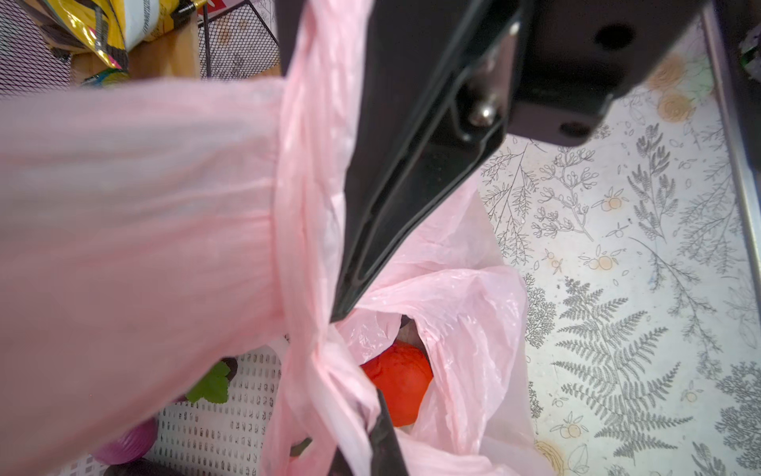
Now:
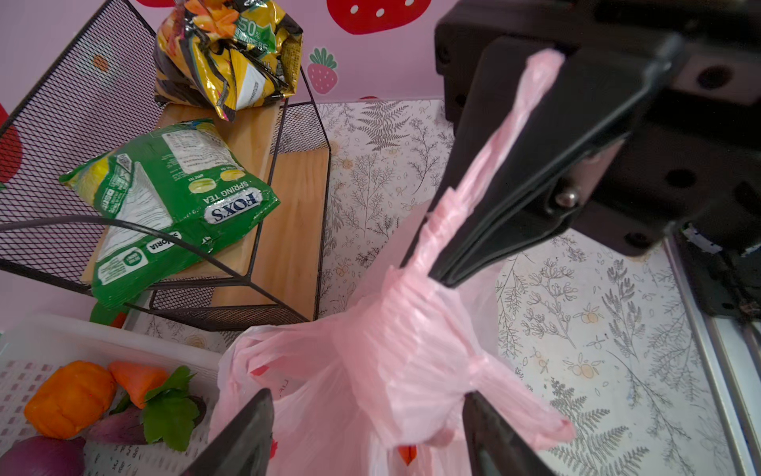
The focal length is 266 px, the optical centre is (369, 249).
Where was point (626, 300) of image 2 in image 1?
[658, 173]
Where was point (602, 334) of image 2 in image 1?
[625, 219]
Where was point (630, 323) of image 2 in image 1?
[660, 200]
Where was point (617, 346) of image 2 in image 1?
[642, 230]
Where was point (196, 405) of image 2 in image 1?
[228, 366]
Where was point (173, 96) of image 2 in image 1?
[65, 46]
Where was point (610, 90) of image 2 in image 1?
moved
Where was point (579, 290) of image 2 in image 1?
[600, 174]
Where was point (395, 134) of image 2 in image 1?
hidden
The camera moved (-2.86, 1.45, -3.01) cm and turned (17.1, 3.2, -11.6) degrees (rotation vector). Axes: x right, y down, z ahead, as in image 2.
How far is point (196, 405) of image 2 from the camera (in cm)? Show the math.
Same point in image 1: (228, 366)
Lens distortion: small, but non-square pixels can throw off triangulation
Estimated depth ~ 29.3 cm
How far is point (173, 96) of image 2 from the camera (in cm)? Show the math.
Same point in image 1: (65, 46)
Lens distortion: small, but non-square pixels can throw off triangulation
Estimated depth ~ 29.1 cm
